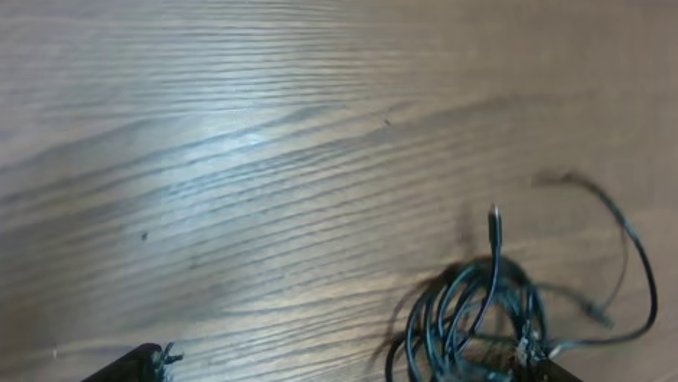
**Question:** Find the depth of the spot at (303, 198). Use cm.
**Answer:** 30.8 cm

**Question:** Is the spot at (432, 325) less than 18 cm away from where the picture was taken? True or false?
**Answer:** false

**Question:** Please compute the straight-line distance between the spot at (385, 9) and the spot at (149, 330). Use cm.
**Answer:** 26.1 cm

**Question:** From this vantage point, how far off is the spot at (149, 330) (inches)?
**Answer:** 10.7 in

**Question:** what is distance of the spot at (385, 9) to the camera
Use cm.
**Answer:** 33.2 cm

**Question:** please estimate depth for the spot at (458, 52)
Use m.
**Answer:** 0.356 m

